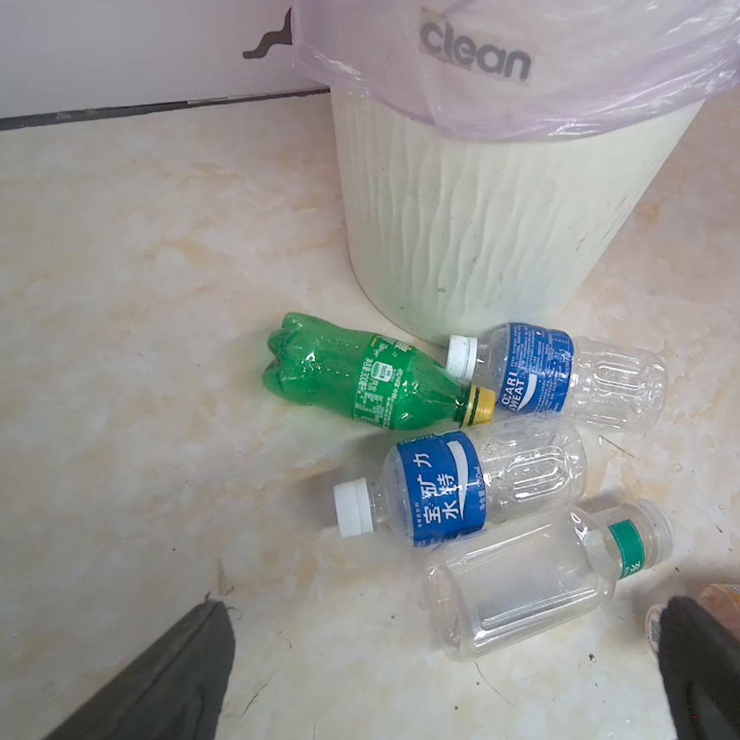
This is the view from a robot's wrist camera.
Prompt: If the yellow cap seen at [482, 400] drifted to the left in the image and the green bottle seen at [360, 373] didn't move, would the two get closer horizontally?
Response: yes

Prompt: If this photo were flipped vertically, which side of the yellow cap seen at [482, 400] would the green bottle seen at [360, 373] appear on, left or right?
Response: left

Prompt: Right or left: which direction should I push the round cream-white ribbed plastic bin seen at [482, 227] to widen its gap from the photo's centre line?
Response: right

